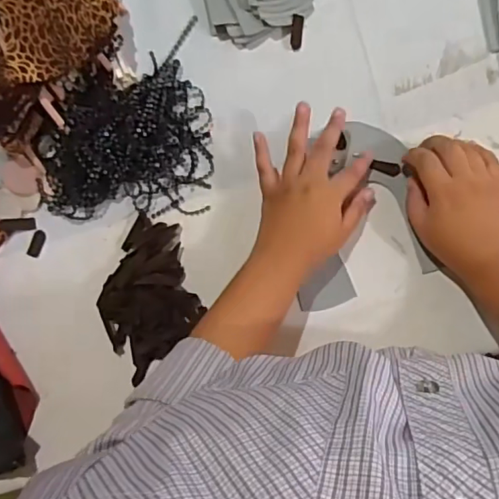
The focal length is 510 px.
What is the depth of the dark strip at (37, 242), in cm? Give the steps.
Endpoints: (42, 230), (32, 257)
Physical size ≈ 3.0 cm
Size in the image = √((42 − 32)² + (257 − 230)²) = 29 px
Distance = focal length × physical size ÷ size in the image = 510 × 3.0 ÷ 29 = 52.8 cm
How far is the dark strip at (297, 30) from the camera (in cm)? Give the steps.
Endpoints: (298, 14), (295, 51)
Physical size ≈ 3.5 cm
Size in the image = √((298 − 295)² + (51 − 14)²) = 37 px
Distance = focal length × physical size ÷ size in the image = 510 × 3.5 ÷ 37 = 48.2 cm
